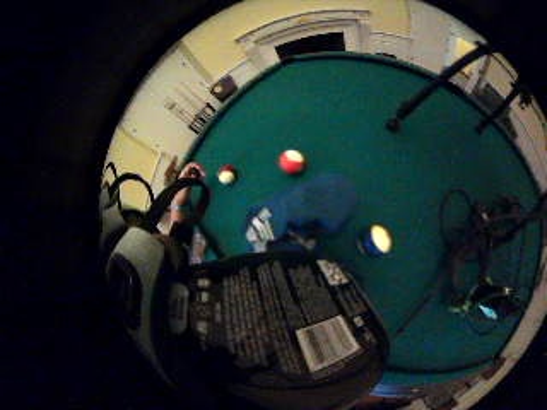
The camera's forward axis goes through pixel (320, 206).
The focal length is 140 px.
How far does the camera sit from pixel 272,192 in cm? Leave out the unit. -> 33.6
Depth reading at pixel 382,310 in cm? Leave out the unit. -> 21.4
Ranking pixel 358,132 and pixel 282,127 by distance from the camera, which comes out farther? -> pixel 282,127
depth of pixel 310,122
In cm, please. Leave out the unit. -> 38.8
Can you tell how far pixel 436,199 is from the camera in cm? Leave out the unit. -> 25.3
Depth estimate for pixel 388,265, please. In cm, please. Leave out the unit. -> 24.2
